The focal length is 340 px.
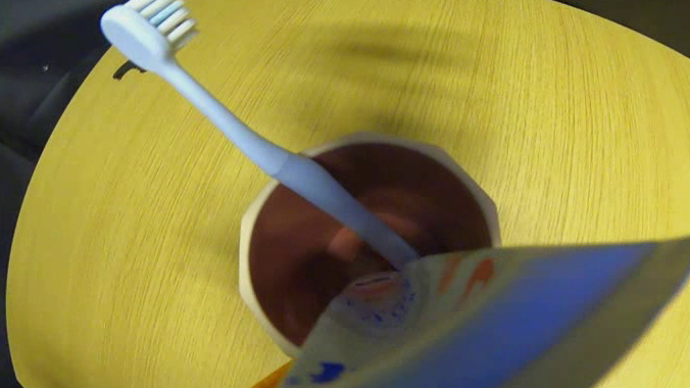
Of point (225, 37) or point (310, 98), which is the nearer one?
point (310, 98)

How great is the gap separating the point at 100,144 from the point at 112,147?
0.026 meters

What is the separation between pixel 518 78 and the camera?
0.210 meters

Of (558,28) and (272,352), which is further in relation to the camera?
(558,28)

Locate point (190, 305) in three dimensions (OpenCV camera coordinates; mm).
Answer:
(-110, 87, 200)

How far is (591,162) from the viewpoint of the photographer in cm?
18.2

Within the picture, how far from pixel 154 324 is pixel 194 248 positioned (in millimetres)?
78

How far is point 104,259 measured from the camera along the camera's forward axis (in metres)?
0.224

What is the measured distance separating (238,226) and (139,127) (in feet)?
0.534

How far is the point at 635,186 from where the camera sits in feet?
0.555

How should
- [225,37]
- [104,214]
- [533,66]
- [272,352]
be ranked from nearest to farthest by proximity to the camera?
1. [272,352]
2. [533,66]
3. [104,214]
4. [225,37]

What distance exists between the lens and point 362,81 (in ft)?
0.757

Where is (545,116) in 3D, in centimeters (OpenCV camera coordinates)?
(14.2, -6.4, 19.8)

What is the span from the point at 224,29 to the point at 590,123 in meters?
0.348

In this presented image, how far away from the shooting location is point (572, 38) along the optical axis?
8.41 inches

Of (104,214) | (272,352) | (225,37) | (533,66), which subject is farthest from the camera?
(225,37)

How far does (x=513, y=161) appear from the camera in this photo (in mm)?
192

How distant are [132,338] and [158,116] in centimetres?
21.7

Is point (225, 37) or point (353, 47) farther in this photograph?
point (225, 37)

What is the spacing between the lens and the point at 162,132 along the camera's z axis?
0.822 feet

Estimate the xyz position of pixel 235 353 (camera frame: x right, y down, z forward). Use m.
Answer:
(-0.075, 0.118, 0.185)

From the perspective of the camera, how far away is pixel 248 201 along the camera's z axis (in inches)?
8.48

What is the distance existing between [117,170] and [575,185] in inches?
14.53
